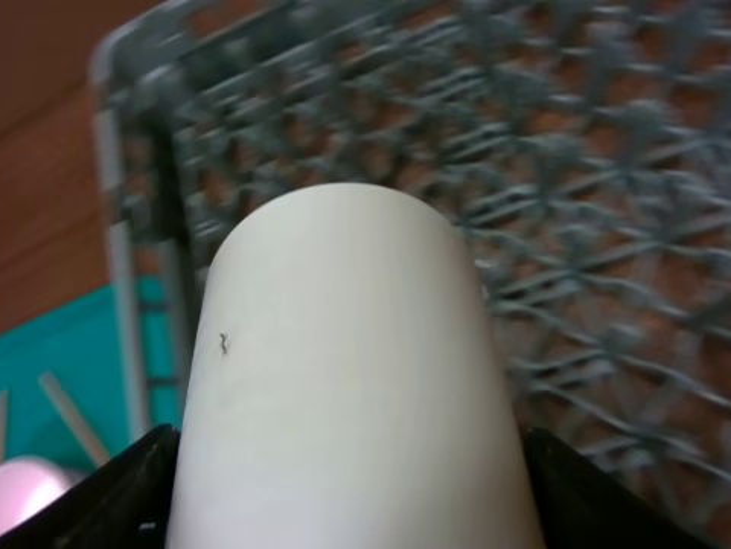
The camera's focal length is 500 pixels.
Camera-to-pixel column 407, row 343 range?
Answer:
about 8.1 cm
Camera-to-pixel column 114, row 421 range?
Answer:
about 40.5 cm
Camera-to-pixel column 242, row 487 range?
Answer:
about 7.0 cm
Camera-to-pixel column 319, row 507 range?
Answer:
about 6.6 cm
